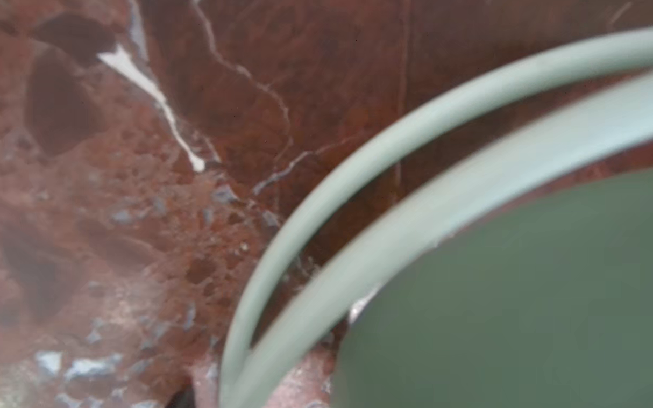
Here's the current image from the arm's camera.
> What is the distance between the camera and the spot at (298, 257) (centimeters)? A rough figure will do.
8
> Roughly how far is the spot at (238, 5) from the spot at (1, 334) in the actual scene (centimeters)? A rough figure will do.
9
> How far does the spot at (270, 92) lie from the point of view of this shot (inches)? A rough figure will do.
3
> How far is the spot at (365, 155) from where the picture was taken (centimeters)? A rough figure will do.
8
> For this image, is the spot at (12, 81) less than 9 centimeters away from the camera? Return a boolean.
true
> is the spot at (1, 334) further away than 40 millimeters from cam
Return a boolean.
true
